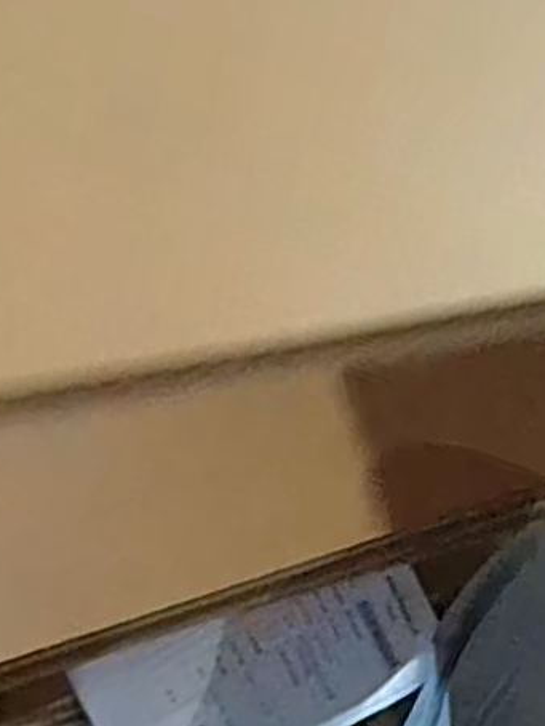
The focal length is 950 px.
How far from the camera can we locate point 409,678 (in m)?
0.550

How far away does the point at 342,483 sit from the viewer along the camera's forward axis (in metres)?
0.599

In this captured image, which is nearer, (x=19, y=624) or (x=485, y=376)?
(x=19, y=624)

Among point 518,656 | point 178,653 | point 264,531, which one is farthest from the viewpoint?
point 264,531

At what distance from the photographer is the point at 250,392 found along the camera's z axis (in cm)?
58.7

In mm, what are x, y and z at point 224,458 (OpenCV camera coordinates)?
(-30, 60, 590)

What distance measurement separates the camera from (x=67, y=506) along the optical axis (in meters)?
0.557

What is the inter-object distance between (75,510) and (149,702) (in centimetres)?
12.0

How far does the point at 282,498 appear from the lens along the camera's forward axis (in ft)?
1.965

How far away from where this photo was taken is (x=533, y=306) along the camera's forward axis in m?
0.201

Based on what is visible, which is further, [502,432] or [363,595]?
[502,432]

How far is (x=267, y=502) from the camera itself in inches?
23.60

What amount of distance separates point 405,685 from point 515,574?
0.139m

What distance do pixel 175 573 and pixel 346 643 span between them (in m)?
0.117

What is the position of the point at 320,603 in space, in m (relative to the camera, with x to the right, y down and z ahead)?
(0.028, 0.143, 0.555)

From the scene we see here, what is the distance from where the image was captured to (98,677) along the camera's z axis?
20.46 inches

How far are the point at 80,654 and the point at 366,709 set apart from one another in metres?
0.181

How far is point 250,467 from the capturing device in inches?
23.38

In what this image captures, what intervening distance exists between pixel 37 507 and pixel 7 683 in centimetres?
10.5

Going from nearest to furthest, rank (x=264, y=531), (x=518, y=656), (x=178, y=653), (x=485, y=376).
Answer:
(x=518, y=656), (x=178, y=653), (x=264, y=531), (x=485, y=376)

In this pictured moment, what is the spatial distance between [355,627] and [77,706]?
0.552 ft

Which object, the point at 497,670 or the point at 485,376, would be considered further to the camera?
the point at 485,376

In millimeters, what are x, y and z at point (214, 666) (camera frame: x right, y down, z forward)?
(-33, 175, 535)
